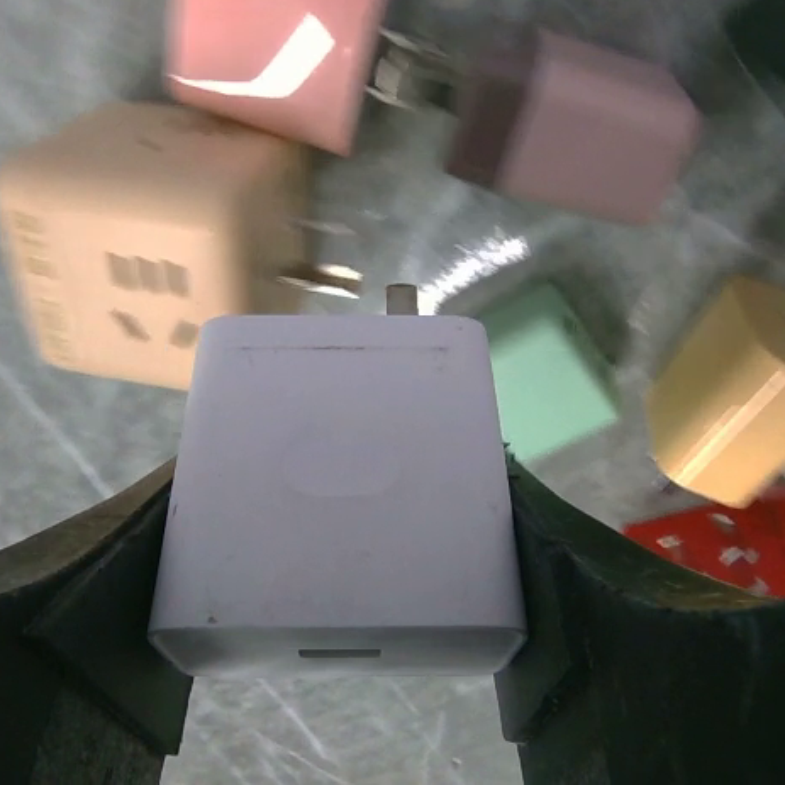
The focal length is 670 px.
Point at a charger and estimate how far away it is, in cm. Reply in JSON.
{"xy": [341, 543], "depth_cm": 9.7}
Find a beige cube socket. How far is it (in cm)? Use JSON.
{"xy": [144, 221], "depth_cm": 13.6}
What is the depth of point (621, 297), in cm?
18.7
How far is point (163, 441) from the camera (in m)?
0.262
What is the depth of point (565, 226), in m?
0.178
